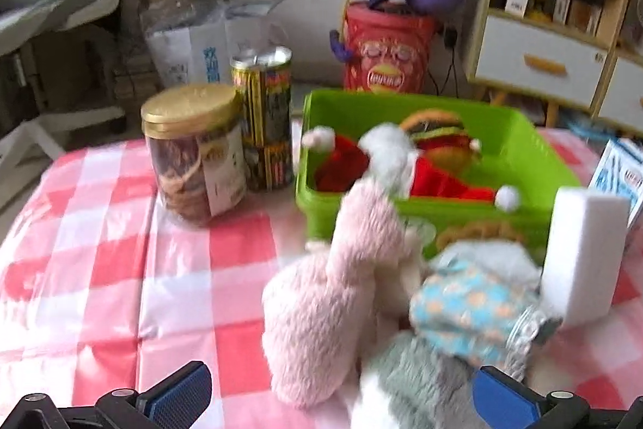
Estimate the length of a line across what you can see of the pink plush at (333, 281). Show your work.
Real size ≈ 13.2 cm
Endpoints: (278, 397), (380, 187)
Size in pixels = sqrt((380 - 278)^2 + (397 - 187)^2) = 233 px
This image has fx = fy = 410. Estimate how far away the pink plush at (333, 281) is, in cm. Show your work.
Distance = focal length * real size / size in pixels = 410 * 13.2 / 233 = 23.2 cm
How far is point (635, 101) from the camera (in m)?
0.88
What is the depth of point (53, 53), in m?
1.10
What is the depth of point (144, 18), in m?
0.85
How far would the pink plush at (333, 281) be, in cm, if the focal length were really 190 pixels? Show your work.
Distance = focal length * real size / size in pixels = 190 * 13.2 / 233 = 10.8 cm
